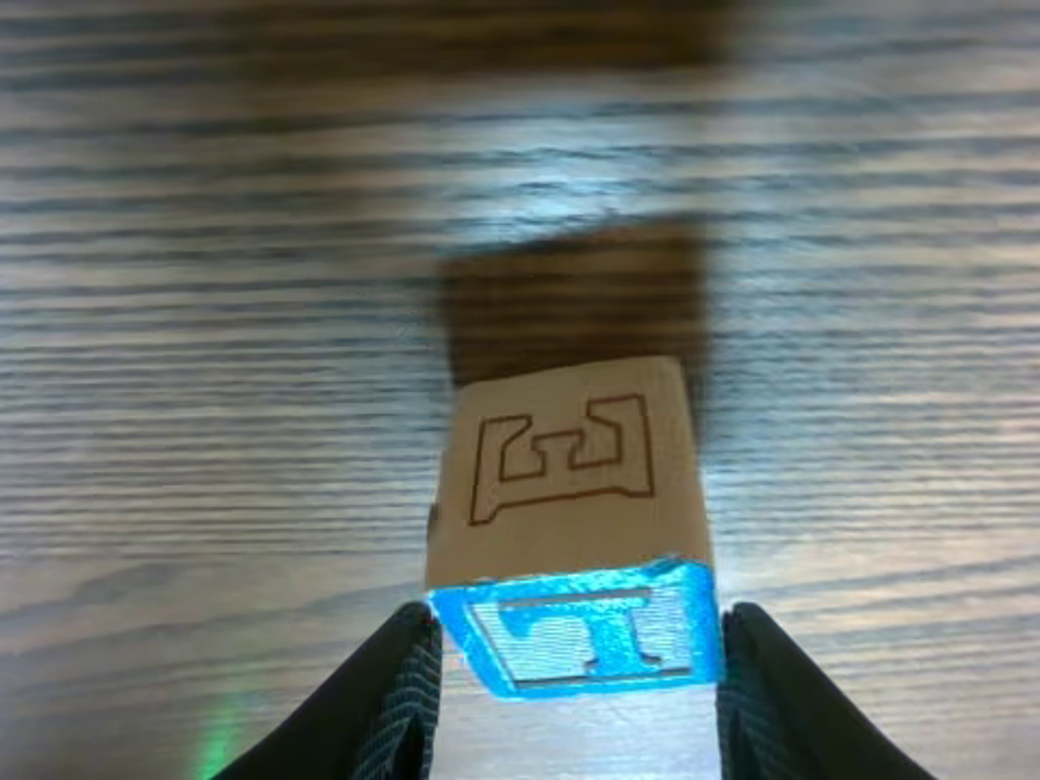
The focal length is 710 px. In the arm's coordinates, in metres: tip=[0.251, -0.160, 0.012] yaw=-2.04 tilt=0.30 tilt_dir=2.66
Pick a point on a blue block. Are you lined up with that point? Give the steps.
Blue block: at (607, 629)
Where the gripper would land: (564, 641)
Offset right in the image ≈ 0.005 m
Offset up in the image ≈ 0.016 m
Image right, in the arm's axes = (cos(yaw), sin(yaw)) = (cos(-2.04), sin(-2.04)) = (-0.452, -0.892)
Image up, in the arm's axes = (-sin(yaw), cos(yaw)) = (0.892, -0.452)
Move = offset right · image right + offset up · image up = 0.005 · (-0.452, -0.892) + 0.016 · (0.892, -0.452) = (0.012, -0.012) m
Target = tip + move = (0.251, -0.160) + (0.012, -0.012) = (0.263, -0.172) m
Length of the move = √(0.012² + (-0.012)²) = 0.017 m
Lined up (within 0.02 m)? 0.017 < 0.02, so yes
